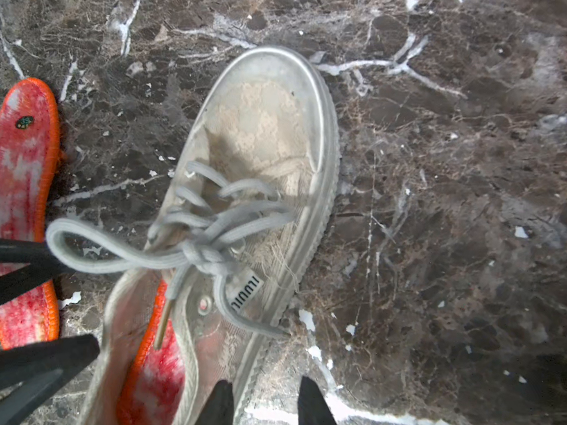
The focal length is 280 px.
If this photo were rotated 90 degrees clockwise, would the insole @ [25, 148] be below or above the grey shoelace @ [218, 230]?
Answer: above
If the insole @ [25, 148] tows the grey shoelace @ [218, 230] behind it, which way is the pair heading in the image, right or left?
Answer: left
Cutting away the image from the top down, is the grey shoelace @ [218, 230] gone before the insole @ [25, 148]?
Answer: no
